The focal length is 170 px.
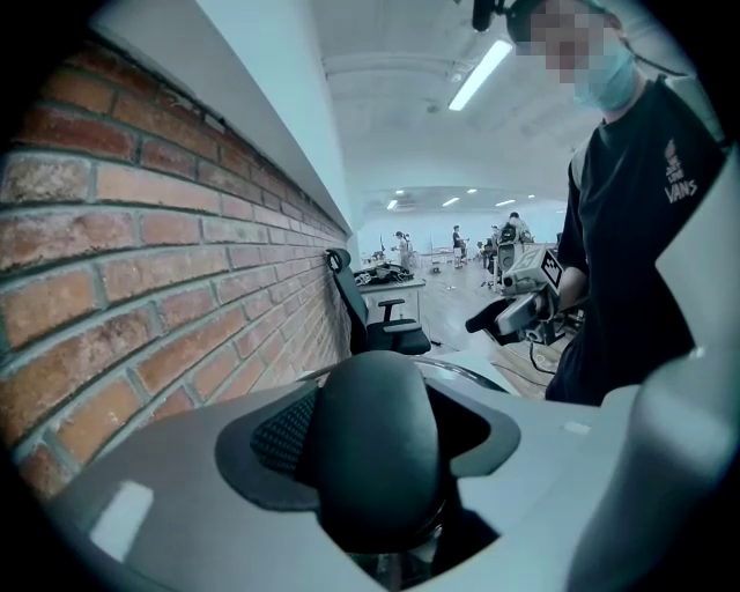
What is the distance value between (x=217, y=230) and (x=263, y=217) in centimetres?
19.5

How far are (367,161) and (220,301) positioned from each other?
3.043 m

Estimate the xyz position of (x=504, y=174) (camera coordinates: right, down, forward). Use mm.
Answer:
(2559, -2300, 2381)

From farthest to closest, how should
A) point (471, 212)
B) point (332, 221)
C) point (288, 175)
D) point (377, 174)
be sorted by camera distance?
point (471, 212) → point (377, 174) → point (332, 221) → point (288, 175)

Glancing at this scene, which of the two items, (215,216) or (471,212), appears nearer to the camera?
(215,216)

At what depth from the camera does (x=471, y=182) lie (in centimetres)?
253.7

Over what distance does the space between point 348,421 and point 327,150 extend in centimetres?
120.2

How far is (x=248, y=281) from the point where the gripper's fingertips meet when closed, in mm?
384

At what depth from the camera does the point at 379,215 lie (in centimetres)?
573.0

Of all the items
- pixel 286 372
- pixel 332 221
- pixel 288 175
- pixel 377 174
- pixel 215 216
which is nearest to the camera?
pixel 215 216

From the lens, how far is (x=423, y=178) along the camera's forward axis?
8.285 ft

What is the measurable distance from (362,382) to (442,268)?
5.744m

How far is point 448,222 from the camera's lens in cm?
523.8

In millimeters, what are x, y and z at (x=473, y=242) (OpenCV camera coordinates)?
(3423, -1758, 5068)

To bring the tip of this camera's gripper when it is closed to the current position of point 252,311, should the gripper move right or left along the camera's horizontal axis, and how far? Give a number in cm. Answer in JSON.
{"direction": "left", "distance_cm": 27.3}

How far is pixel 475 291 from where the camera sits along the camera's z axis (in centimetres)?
342.0

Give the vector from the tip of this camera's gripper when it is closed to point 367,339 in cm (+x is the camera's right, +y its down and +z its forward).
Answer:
(-1.9, 25.6, 110.6)

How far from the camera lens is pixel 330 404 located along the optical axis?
9.0cm

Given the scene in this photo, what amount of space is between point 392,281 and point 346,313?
23.22 inches

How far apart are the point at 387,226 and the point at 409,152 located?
135.74 inches

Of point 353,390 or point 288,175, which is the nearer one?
point 353,390

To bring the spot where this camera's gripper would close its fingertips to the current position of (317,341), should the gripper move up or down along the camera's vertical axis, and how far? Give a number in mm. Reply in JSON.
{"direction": "down", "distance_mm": 159}

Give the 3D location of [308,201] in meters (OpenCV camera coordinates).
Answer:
(-0.334, -0.522, 0.868)

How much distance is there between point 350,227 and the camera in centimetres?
220.4

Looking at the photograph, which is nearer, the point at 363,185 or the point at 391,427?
the point at 391,427

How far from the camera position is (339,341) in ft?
4.059

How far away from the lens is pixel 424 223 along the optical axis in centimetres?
545.7
